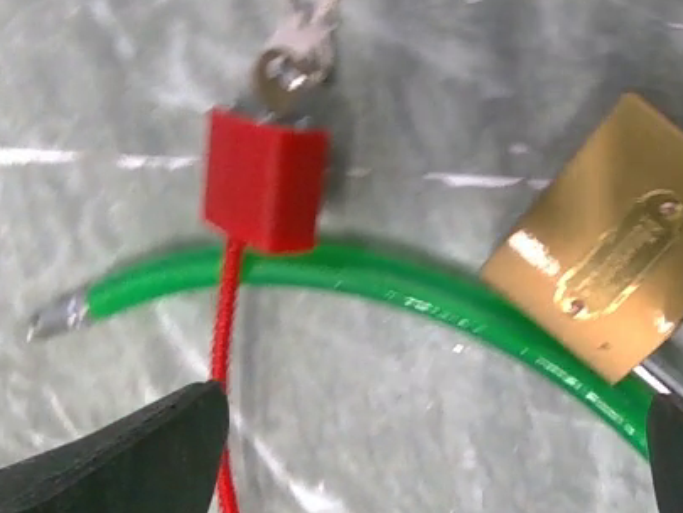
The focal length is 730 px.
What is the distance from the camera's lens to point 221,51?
20.8cm

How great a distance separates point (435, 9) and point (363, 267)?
68 millimetres

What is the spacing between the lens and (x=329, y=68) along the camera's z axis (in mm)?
196

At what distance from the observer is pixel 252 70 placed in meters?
0.20

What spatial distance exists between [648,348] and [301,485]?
0.13 meters

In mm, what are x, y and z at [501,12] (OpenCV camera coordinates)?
(38, -57, 172)

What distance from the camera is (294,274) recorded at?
208 mm

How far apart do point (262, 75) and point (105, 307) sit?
3.76 inches

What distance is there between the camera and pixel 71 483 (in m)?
0.10

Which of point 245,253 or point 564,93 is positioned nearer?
point 564,93

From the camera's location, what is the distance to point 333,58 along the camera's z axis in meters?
0.19

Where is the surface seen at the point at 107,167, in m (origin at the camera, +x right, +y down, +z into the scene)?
(-0.069, -0.026, 0.238)

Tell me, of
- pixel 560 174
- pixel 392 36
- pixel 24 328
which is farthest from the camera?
pixel 24 328

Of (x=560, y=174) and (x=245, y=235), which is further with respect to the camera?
(x=245, y=235)

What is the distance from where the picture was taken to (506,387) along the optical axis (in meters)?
0.20

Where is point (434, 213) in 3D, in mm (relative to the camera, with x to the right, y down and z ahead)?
(25, -11, 195)

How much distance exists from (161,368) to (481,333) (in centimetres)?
11.9

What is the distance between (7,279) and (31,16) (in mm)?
91

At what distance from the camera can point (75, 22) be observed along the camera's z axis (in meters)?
0.23

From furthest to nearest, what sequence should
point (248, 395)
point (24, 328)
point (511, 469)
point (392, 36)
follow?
point (24, 328)
point (248, 395)
point (511, 469)
point (392, 36)

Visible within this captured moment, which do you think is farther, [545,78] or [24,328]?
[24,328]

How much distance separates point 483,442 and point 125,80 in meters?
0.15

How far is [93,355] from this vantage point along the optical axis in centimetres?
26.8
